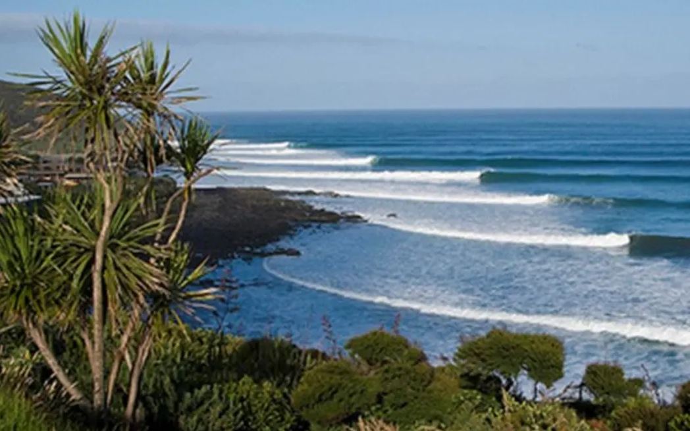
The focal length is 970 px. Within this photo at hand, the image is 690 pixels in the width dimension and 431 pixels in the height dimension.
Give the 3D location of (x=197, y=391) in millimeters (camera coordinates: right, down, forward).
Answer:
(-1388, 1655, 9172)

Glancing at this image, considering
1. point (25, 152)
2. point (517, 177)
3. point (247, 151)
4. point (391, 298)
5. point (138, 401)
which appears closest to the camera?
point (138, 401)

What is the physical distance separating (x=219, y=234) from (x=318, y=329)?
37.5 ft

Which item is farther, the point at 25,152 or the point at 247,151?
the point at 247,151

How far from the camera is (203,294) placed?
764 cm

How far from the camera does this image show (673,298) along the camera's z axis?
20.1 metres

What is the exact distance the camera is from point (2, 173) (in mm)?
7891

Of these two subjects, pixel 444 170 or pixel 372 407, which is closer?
pixel 372 407

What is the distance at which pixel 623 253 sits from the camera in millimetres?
26609

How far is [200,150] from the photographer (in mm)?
7914

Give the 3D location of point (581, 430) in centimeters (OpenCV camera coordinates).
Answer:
(174, 157, 713)

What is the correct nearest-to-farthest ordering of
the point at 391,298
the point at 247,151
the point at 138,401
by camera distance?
the point at 138,401
the point at 391,298
the point at 247,151

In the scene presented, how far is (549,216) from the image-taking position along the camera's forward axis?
114 ft

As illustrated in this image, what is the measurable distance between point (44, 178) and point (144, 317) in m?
3.58

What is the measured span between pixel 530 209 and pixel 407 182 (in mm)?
12988

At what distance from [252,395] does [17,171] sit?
304 centimetres

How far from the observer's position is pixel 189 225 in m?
30.2

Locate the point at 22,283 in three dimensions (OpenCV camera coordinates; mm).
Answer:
(-2331, 492, 7020)

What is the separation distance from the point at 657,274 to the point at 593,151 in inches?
1629

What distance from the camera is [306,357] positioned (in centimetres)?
1159

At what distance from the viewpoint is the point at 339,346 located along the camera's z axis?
16.5 meters

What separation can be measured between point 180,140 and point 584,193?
34866 millimetres
